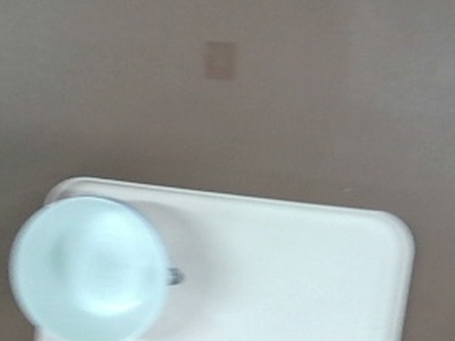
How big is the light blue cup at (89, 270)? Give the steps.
True span ≈ 12.3 cm
Opposite edges: (20, 233), (162, 310)
Span in pixels = √((162 - 20)² + (310 - 233)²) = 162 px
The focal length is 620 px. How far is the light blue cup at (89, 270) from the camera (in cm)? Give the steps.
Distance = focal length · true span / span in pixels = 620 · 12.3 / 162 = 47.1 cm
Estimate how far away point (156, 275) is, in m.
0.49
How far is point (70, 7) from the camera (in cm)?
49.3
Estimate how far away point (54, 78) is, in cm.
50.2
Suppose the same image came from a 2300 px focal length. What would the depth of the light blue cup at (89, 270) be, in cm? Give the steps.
Distance = focal length · true span / span in pixels = 2300 · 12.3 / 162 = 174.6 cm
